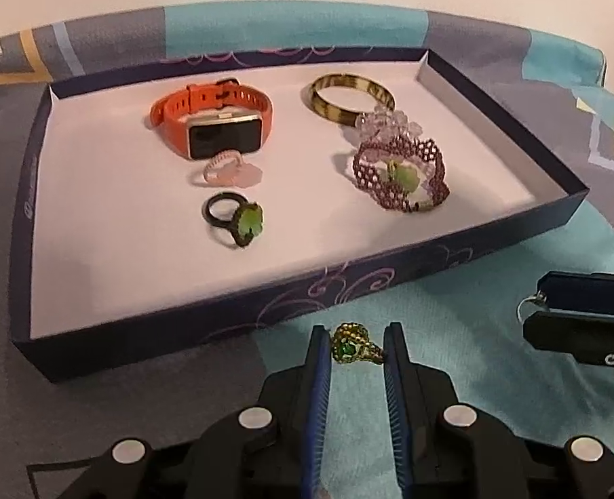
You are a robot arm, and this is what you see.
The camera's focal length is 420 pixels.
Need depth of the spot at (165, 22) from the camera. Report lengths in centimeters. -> 28.0
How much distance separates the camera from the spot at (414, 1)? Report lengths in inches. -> 14.1
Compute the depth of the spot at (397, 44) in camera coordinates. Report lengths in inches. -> 14.5
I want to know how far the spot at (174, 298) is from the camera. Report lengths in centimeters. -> 16.6
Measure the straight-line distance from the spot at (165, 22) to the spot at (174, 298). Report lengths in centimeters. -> 23.4
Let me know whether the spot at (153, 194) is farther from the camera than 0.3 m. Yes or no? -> No.
